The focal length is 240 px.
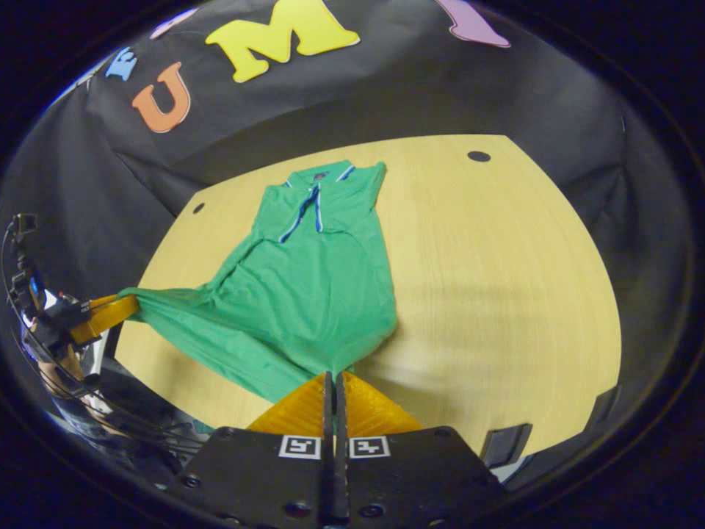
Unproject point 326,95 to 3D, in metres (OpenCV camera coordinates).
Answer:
(-0.053, -0.471, 0.440)

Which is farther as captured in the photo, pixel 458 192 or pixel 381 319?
pixel 458 192

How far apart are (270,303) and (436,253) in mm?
252

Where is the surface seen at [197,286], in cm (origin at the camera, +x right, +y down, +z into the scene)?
(-32.4, 5.0, 42.0)

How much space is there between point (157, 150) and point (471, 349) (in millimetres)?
1077

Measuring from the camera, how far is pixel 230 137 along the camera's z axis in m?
0.554

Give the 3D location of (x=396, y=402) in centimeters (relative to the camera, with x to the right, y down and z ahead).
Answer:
(5.2, 17.0, 21.5)

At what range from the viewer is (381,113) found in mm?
488

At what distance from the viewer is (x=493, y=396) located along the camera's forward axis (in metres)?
0.186

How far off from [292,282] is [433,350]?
0.737 ft

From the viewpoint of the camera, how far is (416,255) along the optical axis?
32.8cm

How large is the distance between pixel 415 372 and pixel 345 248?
22.4cm

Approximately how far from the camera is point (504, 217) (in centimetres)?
32.7

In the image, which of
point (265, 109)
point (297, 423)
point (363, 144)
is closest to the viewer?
point (297, 423)

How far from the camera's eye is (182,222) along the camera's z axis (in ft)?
2.165

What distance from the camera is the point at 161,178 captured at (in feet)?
2.231

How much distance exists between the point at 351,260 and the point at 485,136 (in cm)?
58.2

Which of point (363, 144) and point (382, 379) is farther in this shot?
point (363, 144)

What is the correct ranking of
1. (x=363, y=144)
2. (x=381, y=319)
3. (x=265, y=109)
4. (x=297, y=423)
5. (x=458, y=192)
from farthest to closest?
(x=363, y=144) > (x=265, y=109) > (x=458, y=192) > (x=381, y=319) > (x=297, y=423)

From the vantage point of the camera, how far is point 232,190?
2.178ft

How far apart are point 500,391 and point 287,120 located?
2.500 ft

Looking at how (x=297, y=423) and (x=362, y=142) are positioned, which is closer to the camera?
(x=297, y=423)

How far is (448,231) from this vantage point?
34.1 cm
